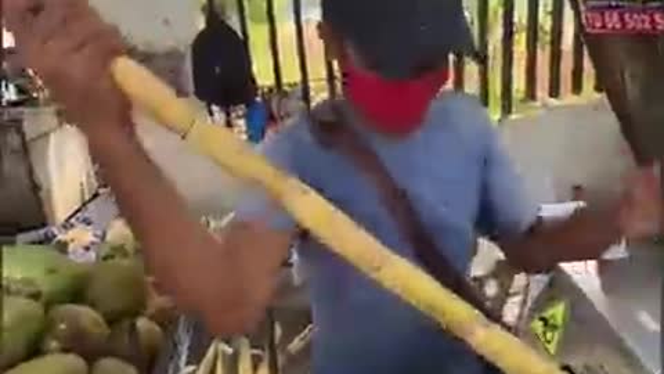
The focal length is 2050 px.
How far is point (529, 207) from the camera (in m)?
3.674
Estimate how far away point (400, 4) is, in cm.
330.6
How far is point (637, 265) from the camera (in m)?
3.721
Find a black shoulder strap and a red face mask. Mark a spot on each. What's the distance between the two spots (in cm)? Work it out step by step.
Black shoulder strap: at (396, 205), depth ≈ 343.6 cm
Red face mask: at (393, 99), depth ≈ 334.6 cm
Difference in the image plane ≈ 17.5 cm
Depth difference = 343.6 − 334.6 = 9.0 cm
Distance = √(difference in the image plane² + depth difference²) = √(17.5² + 9.0²) = 19.7 cm
